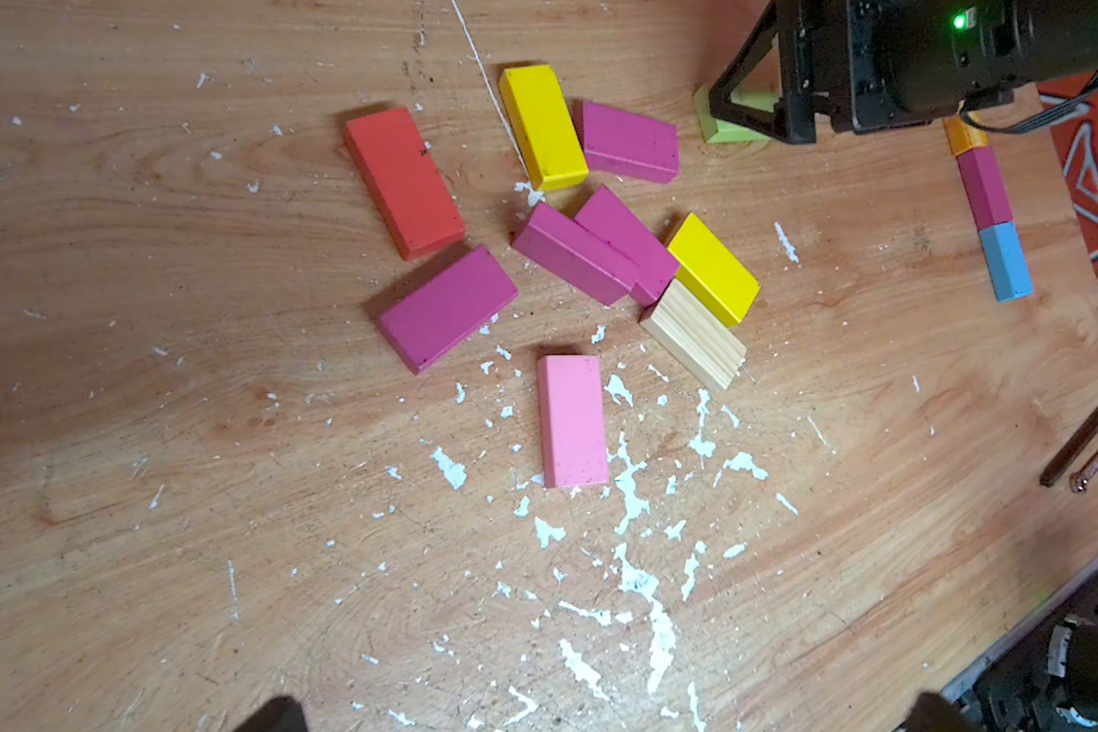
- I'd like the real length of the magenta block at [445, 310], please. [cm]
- 6.0 cm
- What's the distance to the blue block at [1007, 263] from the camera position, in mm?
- 470 mm
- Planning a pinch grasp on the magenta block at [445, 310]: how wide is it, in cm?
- 2.9 cm
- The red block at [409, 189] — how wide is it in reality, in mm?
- 31 mm
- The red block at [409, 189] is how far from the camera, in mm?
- 270 mm
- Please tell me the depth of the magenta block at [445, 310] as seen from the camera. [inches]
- 10.6 in
